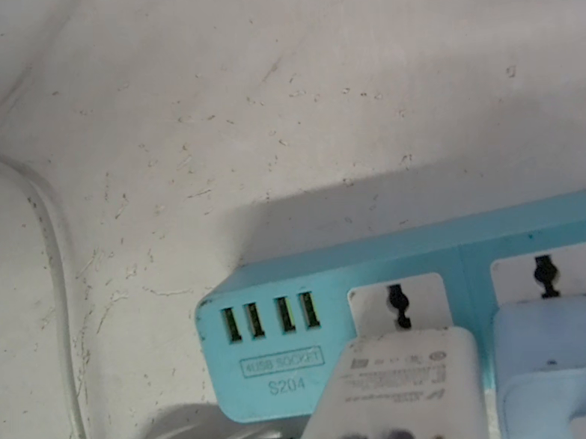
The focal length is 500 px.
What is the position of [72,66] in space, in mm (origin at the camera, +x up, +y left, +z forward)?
(63, 93, 232)

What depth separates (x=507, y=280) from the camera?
0.155 m

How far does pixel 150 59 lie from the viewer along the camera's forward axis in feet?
0.714

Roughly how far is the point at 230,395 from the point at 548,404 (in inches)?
4.82

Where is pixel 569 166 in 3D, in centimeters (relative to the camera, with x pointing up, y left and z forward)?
(1.8, -10.0, 16.8)

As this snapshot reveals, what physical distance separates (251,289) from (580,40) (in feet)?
0.472

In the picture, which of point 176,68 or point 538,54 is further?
point 176,68

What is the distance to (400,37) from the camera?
0.588 ft

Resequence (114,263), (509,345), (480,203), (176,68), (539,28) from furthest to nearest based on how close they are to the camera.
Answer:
(114,263) → (176,68) → (480,203) → (539,28) → (509,345)

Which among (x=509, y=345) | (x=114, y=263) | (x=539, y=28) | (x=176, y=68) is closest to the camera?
(x=509, y=345)

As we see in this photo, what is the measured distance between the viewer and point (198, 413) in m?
0.248

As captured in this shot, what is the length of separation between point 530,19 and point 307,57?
8.4 cm

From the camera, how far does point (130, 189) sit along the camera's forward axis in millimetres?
235

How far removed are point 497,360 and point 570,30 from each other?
0.352 ft

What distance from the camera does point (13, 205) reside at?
260mm

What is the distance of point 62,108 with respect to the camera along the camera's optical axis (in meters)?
0.238

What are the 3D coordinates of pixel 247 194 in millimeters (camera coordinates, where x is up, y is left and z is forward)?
(11, 17, 215)

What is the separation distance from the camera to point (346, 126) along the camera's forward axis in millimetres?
194

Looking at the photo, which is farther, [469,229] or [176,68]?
[176,68]

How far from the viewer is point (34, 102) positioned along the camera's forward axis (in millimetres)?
243

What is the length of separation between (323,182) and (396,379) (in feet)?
0.274

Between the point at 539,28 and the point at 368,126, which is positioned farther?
the point at 368,126

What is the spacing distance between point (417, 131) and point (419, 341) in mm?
72
